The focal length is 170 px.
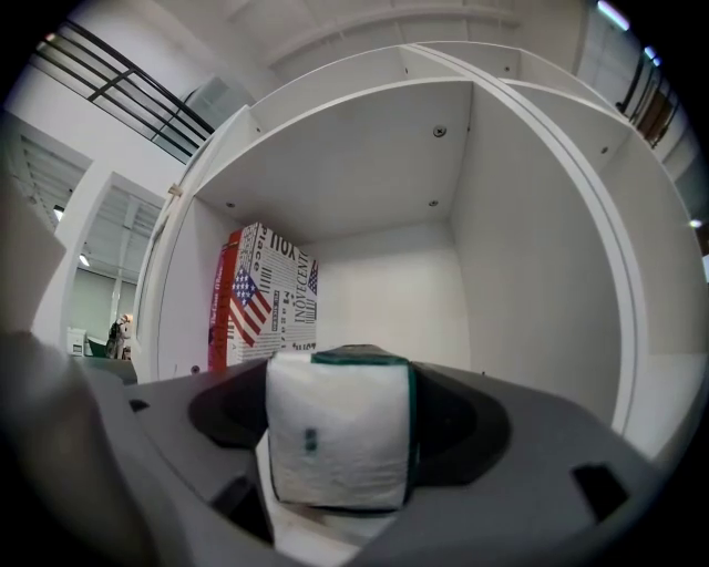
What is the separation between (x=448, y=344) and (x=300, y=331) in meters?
0.252

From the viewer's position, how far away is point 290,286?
27.5 cm

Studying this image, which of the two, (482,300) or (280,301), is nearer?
(482,300)

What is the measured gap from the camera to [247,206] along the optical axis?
0.814 feet

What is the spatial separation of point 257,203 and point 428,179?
0.268m

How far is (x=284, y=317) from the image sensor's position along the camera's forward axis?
9.87 inches

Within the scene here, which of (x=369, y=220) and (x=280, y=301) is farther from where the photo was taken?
(x=369, y=220)

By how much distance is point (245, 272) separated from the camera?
0.200 metres

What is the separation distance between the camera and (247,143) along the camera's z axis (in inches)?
11.55

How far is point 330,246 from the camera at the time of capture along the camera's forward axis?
366mm

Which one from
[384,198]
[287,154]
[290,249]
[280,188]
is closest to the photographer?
[287,154]

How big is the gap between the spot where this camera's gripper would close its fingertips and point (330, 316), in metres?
0.223

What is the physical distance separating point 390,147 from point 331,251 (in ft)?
0.774

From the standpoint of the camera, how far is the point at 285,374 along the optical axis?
0.250 ft

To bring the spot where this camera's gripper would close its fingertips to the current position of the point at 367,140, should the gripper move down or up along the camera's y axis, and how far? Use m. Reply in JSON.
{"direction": "up", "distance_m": 0.213}

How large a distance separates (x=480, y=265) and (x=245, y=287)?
30.4cm

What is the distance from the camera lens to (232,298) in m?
0.200

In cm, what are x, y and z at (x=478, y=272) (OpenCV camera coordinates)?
(17.6, -1.3, 19.2)

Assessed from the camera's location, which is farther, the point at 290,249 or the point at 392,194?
the point at 290,249

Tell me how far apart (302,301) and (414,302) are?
200 millimetres

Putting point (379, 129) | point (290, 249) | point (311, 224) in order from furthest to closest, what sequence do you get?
1. point (311, 224)
2. point (290, 249)
3. point (379, 129)

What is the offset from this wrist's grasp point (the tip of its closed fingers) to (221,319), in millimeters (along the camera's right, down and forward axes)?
(-173, 0, 96)

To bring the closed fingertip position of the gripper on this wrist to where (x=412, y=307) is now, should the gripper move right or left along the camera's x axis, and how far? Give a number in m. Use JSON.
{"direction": "right", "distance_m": 0.120}

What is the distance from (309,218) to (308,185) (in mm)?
81

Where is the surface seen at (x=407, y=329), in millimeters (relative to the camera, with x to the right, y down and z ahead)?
(103, 81, 272)

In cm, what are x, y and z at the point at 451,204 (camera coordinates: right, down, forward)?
(17.8, -13.4, 24.3)

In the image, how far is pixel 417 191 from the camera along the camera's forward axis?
0.226 metres
